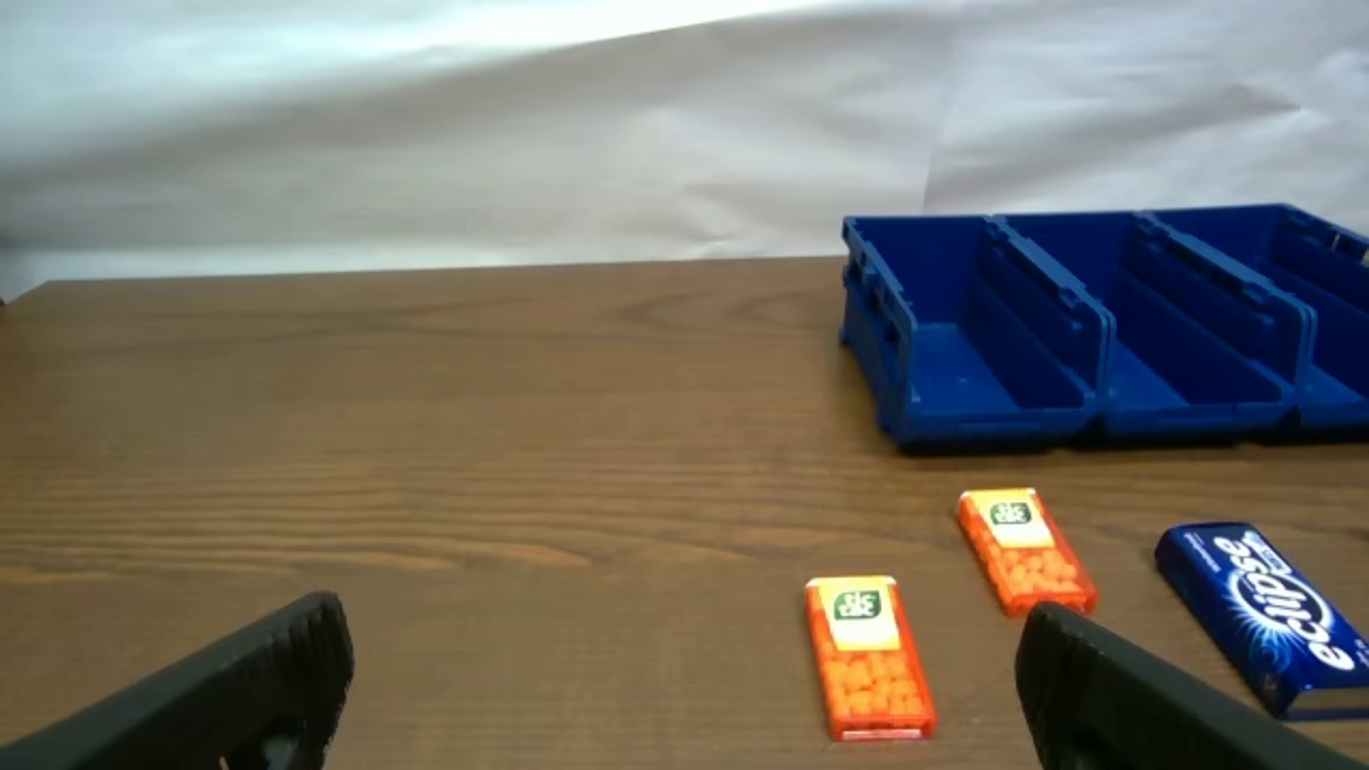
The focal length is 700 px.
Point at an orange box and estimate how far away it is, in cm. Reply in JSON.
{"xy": [878, 694], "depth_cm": 25.1}
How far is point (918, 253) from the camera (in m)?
0.454
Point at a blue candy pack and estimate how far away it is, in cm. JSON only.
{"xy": [1280, 632], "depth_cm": 25.4}
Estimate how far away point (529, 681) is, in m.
0.273
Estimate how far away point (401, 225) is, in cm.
59.4
